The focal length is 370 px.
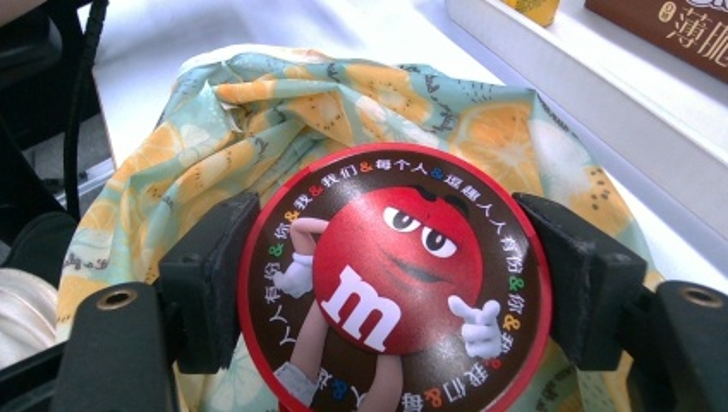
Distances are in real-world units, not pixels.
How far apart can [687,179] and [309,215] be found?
191 mm

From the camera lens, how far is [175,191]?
0.532 feet

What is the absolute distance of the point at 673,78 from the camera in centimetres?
22.6

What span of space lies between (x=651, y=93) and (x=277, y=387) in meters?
0.264

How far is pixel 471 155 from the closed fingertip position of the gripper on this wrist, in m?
0.062

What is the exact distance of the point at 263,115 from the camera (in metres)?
0.214

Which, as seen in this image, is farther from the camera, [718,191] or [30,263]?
[30,263]

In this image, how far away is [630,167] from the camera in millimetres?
202

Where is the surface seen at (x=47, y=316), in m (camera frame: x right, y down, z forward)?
(-0.191, 0.067, 0.223)

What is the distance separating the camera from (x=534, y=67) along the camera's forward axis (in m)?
0.231

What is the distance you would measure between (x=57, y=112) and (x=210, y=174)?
1.206m

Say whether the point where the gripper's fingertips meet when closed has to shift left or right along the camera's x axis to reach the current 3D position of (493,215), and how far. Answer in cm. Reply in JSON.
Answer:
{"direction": "right", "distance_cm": 2.0}

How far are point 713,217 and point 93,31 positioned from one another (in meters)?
0.452

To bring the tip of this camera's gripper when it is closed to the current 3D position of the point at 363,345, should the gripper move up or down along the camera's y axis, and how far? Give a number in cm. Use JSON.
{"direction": "down", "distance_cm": 2.1}

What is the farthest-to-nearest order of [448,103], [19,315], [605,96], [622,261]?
[19,315]
[605,96]
[448,103]
[622,261]

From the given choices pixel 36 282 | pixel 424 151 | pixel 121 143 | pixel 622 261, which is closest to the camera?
pixel 622 261

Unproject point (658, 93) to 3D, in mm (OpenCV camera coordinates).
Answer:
(177, -67, 222)

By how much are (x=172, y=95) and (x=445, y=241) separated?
19.4cm

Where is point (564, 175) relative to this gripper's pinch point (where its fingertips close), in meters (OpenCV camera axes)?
(0.053, -0.016, 0.003)

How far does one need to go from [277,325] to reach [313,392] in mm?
15

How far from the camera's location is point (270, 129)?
207mm

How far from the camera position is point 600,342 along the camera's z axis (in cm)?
7.1

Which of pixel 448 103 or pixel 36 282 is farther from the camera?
pixel 36 282

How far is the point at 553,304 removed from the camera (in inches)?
3.16

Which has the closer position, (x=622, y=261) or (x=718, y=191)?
(x=622, y=261)

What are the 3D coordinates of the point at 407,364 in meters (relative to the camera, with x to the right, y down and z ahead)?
(0.009, 0.031, 0.072)

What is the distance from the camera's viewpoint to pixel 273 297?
0.256 ft
